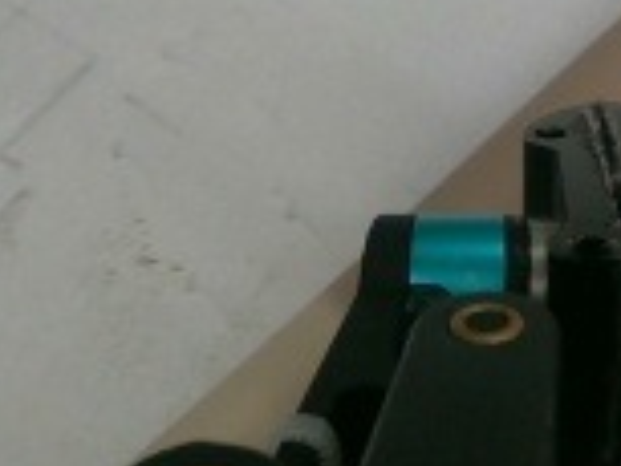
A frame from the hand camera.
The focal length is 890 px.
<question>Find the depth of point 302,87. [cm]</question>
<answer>I'd estimate 16.6 centimetres.</answer>
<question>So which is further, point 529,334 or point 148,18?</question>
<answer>Point 148,18 is further.</answer>
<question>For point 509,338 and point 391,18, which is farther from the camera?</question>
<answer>Point 391,18 is farther.</answer>
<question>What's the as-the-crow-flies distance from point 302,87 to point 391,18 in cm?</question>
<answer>It comes to 2.2 centimetres.</answer>
